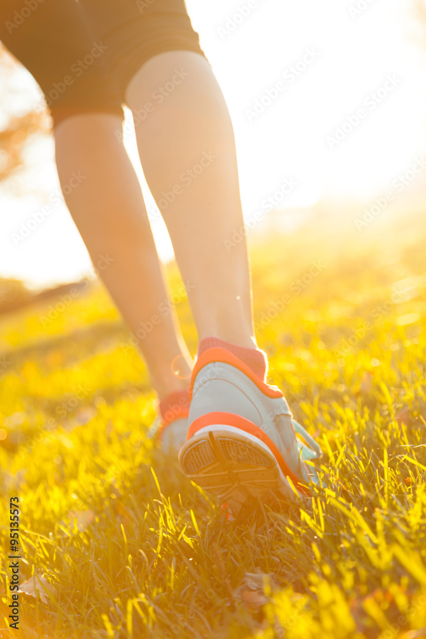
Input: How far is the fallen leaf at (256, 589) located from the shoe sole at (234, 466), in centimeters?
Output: Around 10.1 centimeters.
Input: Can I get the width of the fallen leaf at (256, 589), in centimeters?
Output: Maybe 3.5 centimeters.
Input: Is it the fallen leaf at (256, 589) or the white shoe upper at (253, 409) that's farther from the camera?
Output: The white shoe upper lies farther out.
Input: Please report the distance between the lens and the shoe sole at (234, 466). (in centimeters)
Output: Depth: 51.8 centimeters.
